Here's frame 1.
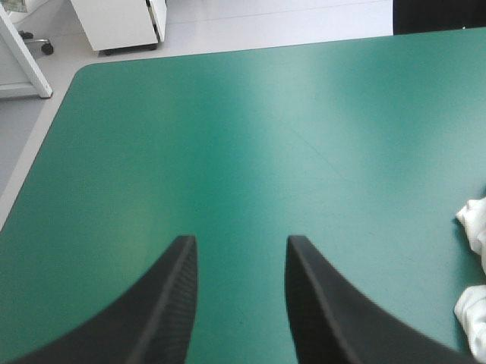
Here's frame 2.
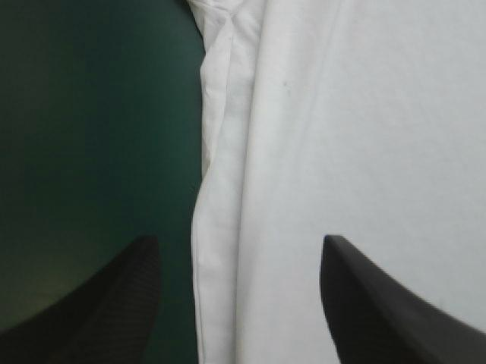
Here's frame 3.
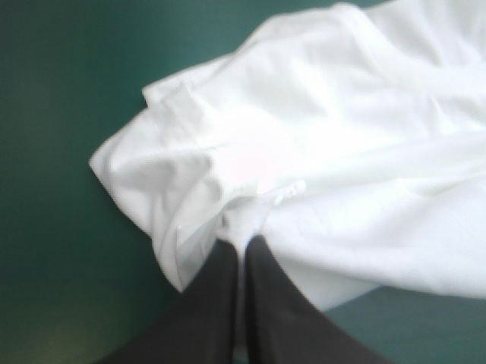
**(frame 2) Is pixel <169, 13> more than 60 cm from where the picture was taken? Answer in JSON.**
{"estimate": false}

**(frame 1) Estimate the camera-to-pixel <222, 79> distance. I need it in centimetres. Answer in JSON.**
{"estimate_cm": 64.0}

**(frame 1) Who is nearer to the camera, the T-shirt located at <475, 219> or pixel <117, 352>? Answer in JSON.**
{"estimate": "pixel <117, 352>"}

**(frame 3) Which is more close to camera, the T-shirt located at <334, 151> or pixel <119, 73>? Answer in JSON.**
{"estimate": "T-shirt located at <334, 151>"}

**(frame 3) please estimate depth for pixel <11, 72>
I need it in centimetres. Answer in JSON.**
{"estimate_cm": 29.1}

